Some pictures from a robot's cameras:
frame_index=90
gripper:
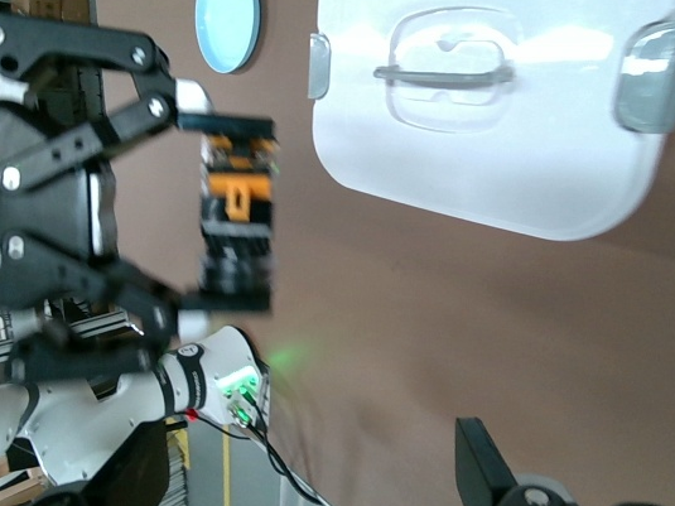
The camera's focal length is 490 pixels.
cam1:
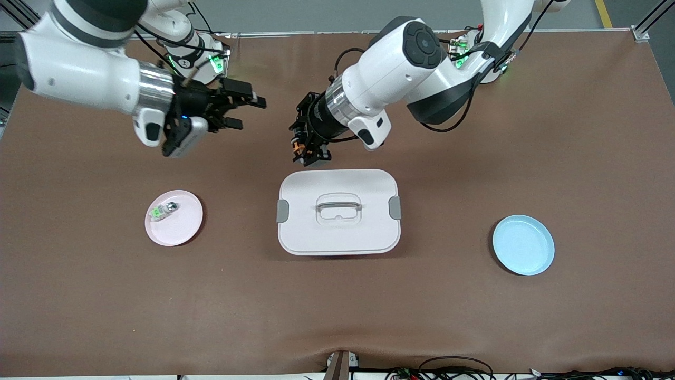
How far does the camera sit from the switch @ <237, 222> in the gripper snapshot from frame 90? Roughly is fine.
Roughly 21 cm.

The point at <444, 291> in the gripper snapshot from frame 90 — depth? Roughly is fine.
Roughly 64 cm.

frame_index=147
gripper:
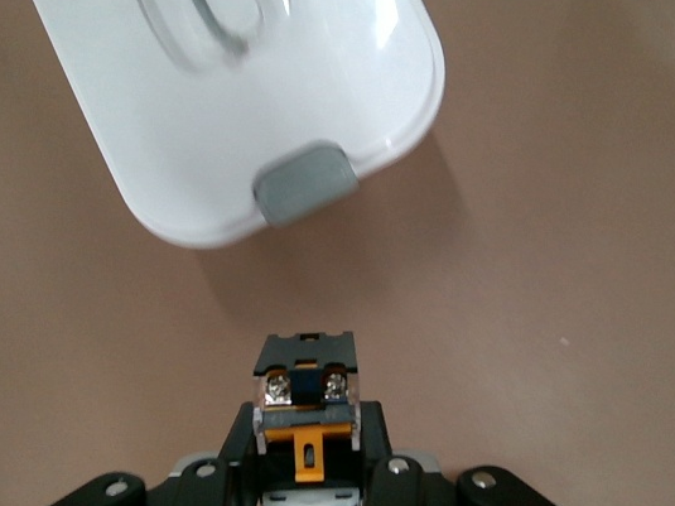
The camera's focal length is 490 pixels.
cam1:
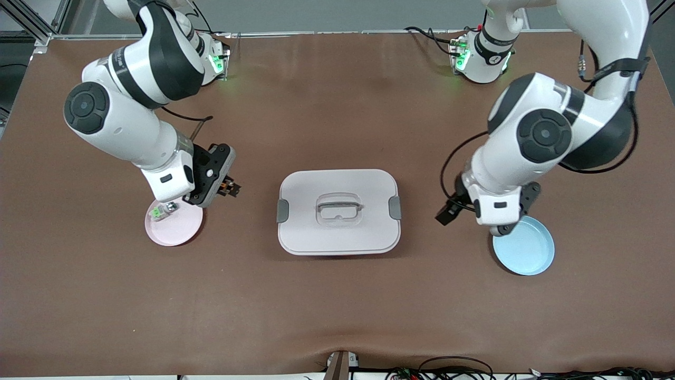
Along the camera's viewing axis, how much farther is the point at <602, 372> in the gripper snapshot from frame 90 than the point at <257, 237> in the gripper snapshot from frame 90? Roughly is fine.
Roughly 30 cm.

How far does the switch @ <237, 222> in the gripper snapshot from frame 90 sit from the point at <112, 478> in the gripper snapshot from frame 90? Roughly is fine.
Roughly 11 cm.

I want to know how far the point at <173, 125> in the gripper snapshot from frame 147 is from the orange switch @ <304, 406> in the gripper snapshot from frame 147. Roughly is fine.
Roughly 26 cm.

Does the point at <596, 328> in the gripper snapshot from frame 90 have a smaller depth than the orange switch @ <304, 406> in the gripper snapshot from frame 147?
Nope.

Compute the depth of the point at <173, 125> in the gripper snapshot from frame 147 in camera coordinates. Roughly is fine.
Roughly 33 cm.

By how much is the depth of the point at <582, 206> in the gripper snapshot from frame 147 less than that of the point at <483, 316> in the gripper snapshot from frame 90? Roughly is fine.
16 cm.

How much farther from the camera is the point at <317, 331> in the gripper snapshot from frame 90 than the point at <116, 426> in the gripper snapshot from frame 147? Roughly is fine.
35 cm.

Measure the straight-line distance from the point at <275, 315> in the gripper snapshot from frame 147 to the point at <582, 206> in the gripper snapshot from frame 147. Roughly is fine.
Roughly 30 cm.

